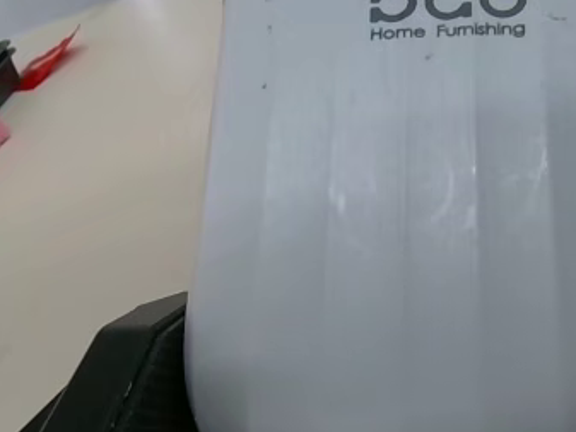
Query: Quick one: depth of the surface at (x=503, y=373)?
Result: The range from the camera to the surface at (x=503, y=373) is 0.064 m.
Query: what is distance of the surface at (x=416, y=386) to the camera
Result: Relative to the camera, the surface at (x=416, y=386) sits at a depth of 0.066 m.
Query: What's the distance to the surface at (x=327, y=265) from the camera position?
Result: Relative to the camera, the surface at (x=327, y=265) sits at a depth of 0.072 m.
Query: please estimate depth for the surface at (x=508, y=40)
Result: The surface at (x=508, y=40) lies at roughly 0.078 m from the camera.
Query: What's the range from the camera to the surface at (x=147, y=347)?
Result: The surface at (x=147, y=347) has a depth from the camera of 0.077 m.
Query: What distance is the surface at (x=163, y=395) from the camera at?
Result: The range from the camera to the surface at (x=163, y=395) is 0.076 m.
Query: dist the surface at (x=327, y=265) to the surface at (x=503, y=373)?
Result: Straight-line distance, the surface at (x=327, y=265) to the surface at (x=503, y=373): 0.022 m.
